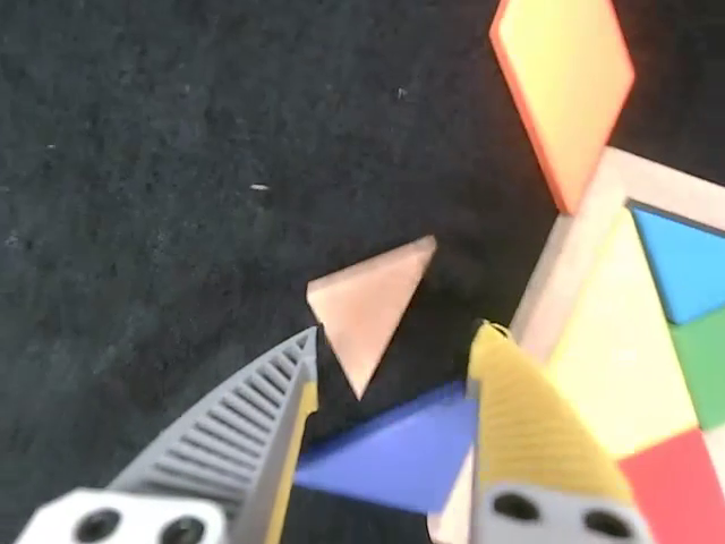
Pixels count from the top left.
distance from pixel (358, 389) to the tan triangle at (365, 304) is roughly 0.026 meters
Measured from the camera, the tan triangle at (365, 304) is 0.139 meters away.
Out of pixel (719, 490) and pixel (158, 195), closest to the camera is pixel (158, 195).
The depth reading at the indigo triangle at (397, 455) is 0.143 meters.
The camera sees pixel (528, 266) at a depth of 0.138 meters.
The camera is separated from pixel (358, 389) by 0.146 meters.
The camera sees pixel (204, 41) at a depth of 0.120 meters.
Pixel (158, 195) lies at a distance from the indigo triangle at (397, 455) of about 0.094 meters.
